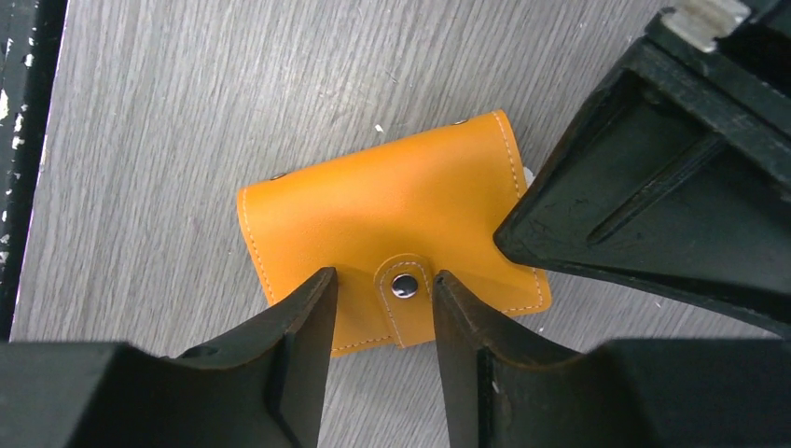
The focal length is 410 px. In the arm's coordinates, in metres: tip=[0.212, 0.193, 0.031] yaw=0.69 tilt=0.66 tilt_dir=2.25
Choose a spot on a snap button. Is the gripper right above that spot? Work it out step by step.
Snap button: at (404, 286)
Going straight down, the gripper lands at: (382, 277)
Error right in the picture: about 0.007 m
Error up in the picture: about -0.002 m
Picture right, in the arm's axes = (cos(yaw), sin(yaw)) = (cos(0.69), sin(0.69)) = (0.771, 0.637)
Picture up, in the arm's axes = (-sin(yaw), cos(yaw)) = (-0.637, 0.771)
Move = error right * picture right + error up * picture up = 0.007 * (0.771, 0.637) + (-0.002) * (-0.637, 0.771) = (0.007, 0.003) m
New position = tip + move = (0.212, 0.193) + (0.007, 0.003) = (0.219, 0.196) m
Length of the move = sqrt(0.007^2 + 0.003^2) = 0.008 m
Lined up (within 0.02 m)? 0.008 < 0.02, so yes
